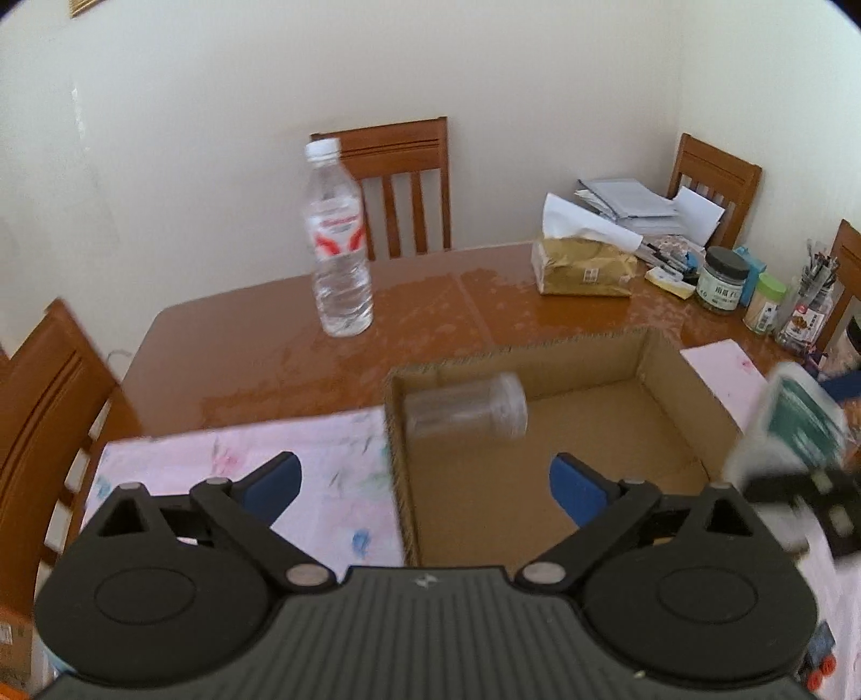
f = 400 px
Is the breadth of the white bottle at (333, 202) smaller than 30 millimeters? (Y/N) N.
